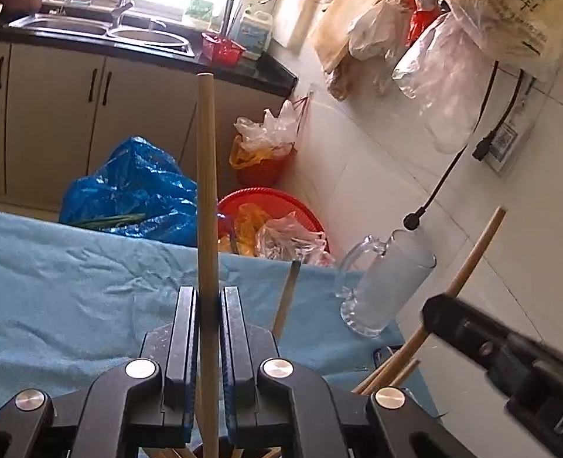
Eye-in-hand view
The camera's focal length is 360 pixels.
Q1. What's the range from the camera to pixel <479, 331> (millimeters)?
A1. Roughly 125 millimeters from the viewpoint.

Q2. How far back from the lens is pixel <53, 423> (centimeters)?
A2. About 5.6 centimeters from the camera.

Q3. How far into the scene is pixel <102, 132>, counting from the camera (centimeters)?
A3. Around 119.3 centimeters.

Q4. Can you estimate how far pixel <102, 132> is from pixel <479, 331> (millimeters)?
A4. 1363 millimeters or so.

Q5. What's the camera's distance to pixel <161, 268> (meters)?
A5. About 0.457 meters.

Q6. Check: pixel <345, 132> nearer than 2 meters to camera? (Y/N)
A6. Y.

